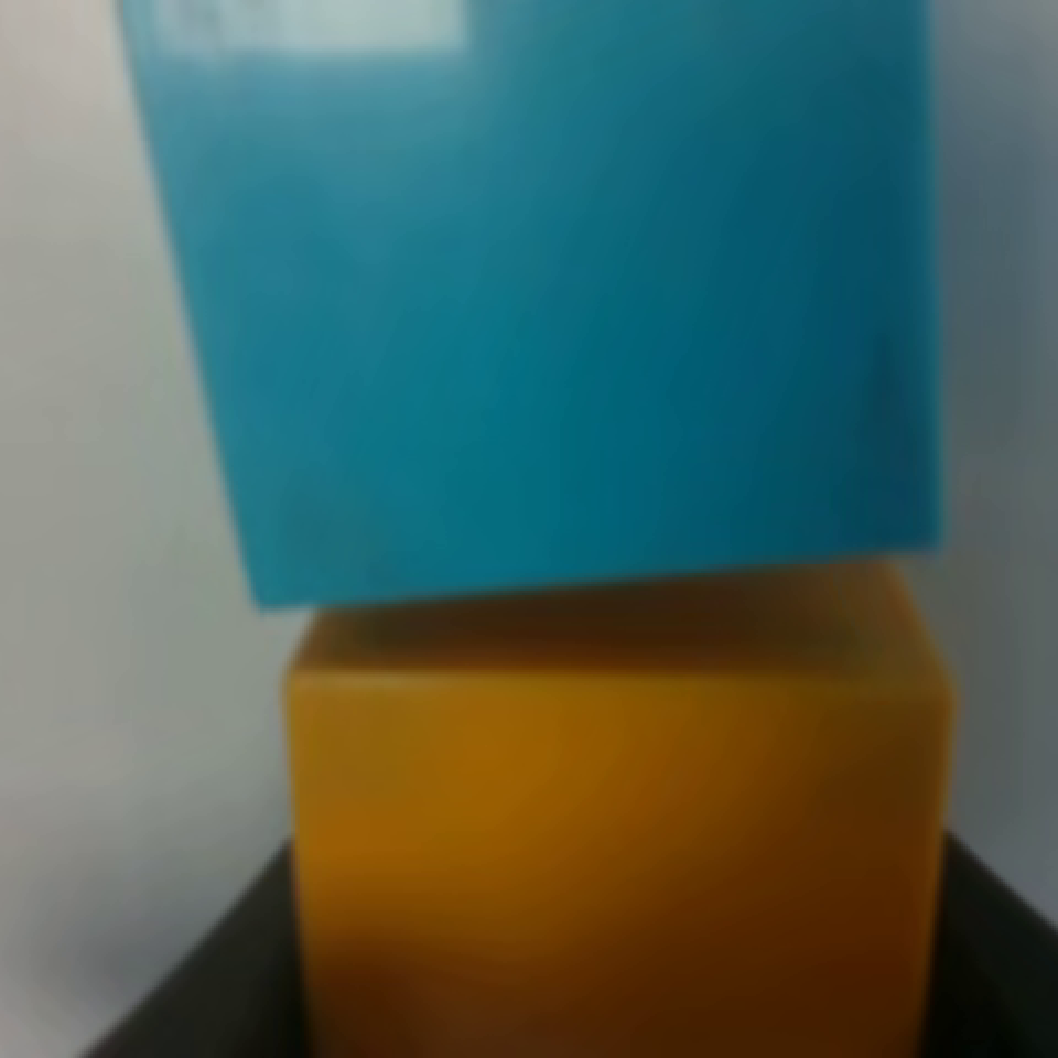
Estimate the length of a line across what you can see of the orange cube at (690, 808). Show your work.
Physical span ≈ 3.9 cm
Edges: (294, 808), (944, 808)
Span in the image = 944 - 294 = 650 px
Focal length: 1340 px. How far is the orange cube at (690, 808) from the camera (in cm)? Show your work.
Distance from the camera = focal length · physical span / span in the image = 1340 · 3.9 / 650 = 8.0 cm
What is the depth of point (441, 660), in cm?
8.0
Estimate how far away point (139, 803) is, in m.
0.12
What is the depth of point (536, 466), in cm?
7.6
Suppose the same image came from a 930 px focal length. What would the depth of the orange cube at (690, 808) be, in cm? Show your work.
Distance from the camera = focal length · physical span / span in the image = 930 · 3.9 / 650 = 5.6 cm
